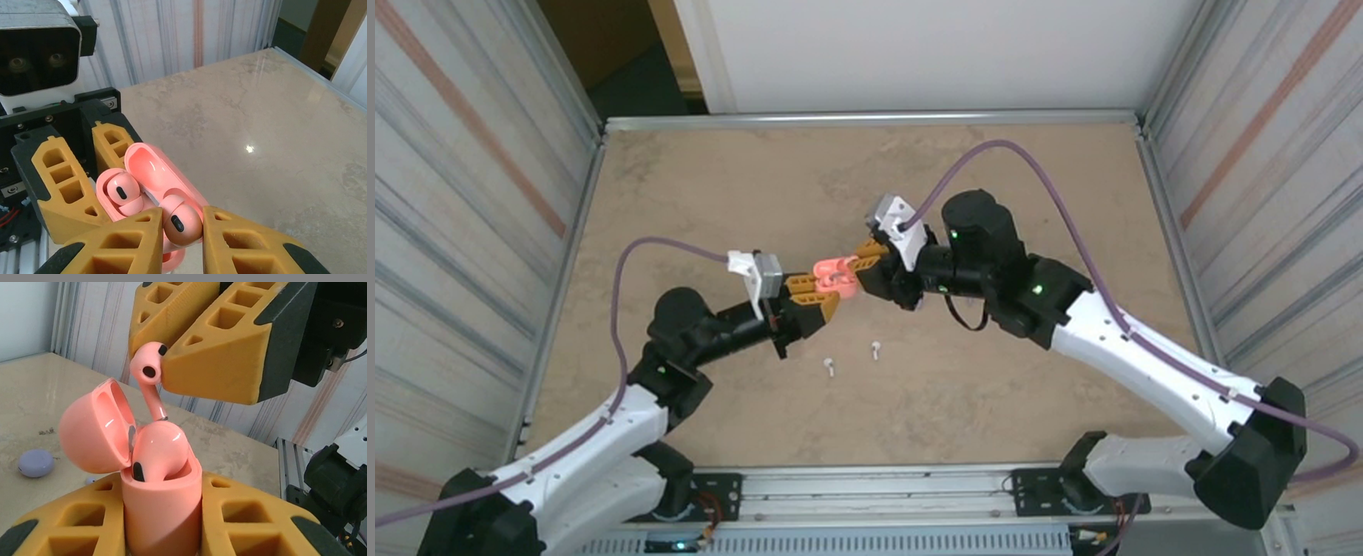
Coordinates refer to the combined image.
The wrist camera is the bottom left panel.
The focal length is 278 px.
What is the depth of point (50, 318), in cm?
93.8
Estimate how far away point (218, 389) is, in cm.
10.4
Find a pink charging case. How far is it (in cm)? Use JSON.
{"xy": [161, 517], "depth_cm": 6.5}
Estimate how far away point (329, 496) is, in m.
0.39
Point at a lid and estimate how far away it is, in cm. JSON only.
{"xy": [92, 429], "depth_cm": 6.4}
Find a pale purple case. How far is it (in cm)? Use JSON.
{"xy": [36, 463], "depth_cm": 40.7}
